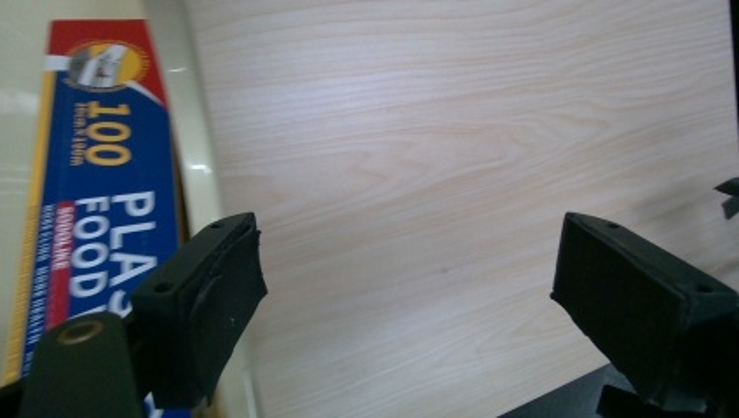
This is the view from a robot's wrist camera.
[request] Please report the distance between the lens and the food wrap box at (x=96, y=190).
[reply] 14.4 centimetres
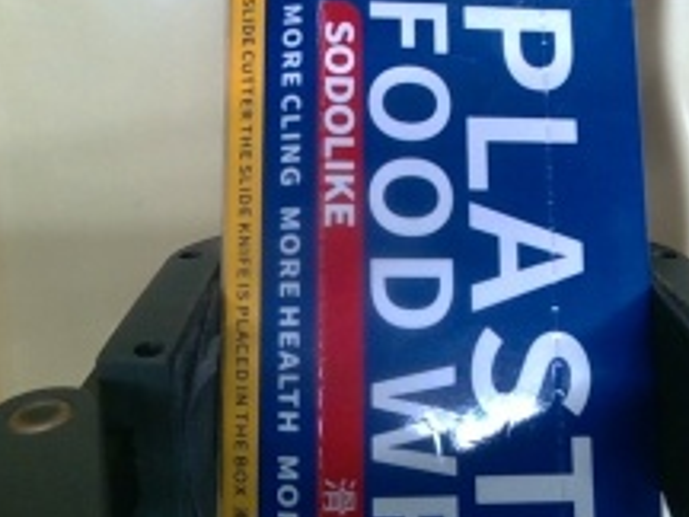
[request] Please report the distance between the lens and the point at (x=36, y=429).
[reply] 6.6 centimetres
